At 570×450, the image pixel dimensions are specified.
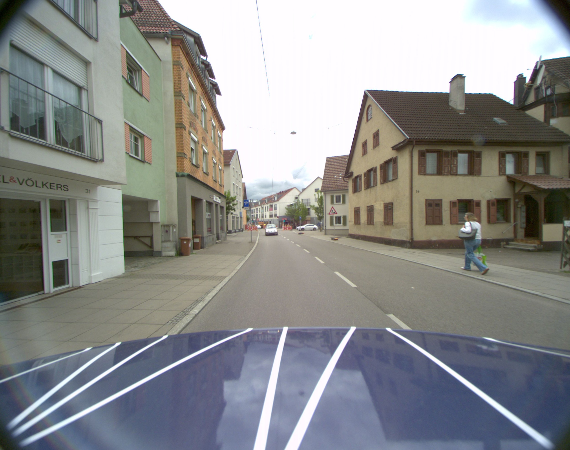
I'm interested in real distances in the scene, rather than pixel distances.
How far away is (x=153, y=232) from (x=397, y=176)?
528 inches

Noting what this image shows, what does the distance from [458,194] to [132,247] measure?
56.6 feet

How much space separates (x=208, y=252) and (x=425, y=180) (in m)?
12.9

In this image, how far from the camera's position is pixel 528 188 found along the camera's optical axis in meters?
10.5

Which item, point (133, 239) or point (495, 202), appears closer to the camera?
point (133, 239)

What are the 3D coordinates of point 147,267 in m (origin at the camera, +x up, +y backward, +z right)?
(-1.60, -7.96, -5.53)

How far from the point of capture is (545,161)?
455 inches

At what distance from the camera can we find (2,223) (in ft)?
18.8

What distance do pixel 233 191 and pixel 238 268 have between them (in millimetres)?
27863

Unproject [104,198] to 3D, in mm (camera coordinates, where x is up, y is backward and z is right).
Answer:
(817, -5723, -5204)

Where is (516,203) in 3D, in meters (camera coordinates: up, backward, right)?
(1.34, -11.22, 12.89)

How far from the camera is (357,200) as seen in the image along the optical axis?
16939mm

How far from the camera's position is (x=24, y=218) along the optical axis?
5775 millimetres

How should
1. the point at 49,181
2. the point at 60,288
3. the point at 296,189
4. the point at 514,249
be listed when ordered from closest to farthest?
the point at 49,181 → the point at 60,288 → the point at 514,249 → the point at 296,189

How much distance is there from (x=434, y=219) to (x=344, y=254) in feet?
17.7

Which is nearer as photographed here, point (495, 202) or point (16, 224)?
point (16, 224)

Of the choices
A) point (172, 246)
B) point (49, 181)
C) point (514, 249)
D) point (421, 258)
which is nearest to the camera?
point (49, 181)

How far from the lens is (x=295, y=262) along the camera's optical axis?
844cm

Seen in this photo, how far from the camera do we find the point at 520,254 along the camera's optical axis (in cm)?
990

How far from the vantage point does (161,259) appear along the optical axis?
31.1 ft

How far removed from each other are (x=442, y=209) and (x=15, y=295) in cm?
1669

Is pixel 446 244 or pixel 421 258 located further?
pixel 446 244

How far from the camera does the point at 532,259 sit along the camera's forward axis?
8.99m
